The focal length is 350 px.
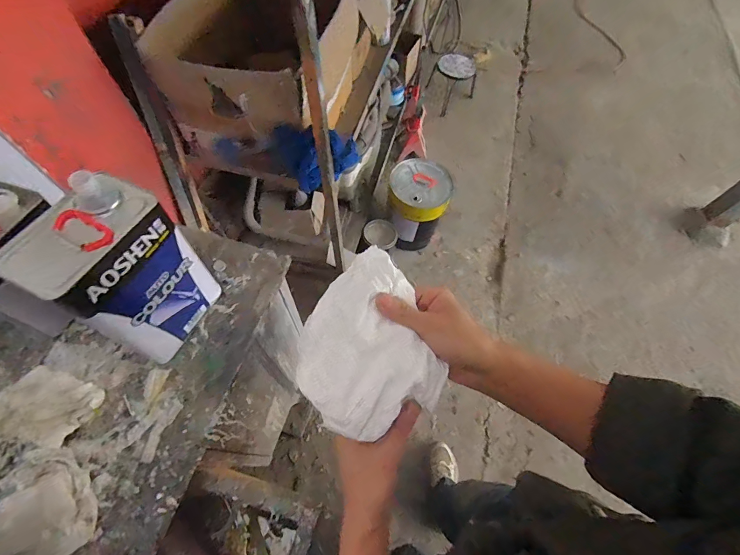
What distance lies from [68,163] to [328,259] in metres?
0.790

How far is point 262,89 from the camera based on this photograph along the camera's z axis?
750 mm

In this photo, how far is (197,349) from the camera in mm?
625

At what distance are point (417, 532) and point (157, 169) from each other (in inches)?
57.26

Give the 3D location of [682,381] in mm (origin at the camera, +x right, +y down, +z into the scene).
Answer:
(1175, 389, 1318)

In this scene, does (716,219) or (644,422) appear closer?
(644,422)

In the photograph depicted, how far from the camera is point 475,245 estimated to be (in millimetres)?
1706

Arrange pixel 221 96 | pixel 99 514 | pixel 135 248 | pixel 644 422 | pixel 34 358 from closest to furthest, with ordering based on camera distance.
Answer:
pixel 644 422, pixel 135 248, pixel 99 514, pixel 34 358, pixel 221 96

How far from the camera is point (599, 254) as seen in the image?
164.2 cm

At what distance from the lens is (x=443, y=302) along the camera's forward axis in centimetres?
33.3

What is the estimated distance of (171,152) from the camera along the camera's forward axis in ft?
3.251

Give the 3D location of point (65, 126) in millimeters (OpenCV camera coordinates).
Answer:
(-642, -320, 753)

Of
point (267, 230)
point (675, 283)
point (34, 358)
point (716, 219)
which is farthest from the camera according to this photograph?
point (716, 219)

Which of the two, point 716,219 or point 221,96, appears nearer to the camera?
point 221,96

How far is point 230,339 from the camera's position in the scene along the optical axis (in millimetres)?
628

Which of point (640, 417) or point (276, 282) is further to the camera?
point (276, 282)

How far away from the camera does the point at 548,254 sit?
169.8cm

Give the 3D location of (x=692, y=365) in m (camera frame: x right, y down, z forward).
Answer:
(1.221, 0.334, 1.330)

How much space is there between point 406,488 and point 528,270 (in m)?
1.092

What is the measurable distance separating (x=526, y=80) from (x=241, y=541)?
8.733 ft

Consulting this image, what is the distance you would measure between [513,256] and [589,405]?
150.4 centimetres

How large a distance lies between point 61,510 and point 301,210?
3.348 feet

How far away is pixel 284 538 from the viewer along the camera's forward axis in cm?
67.7
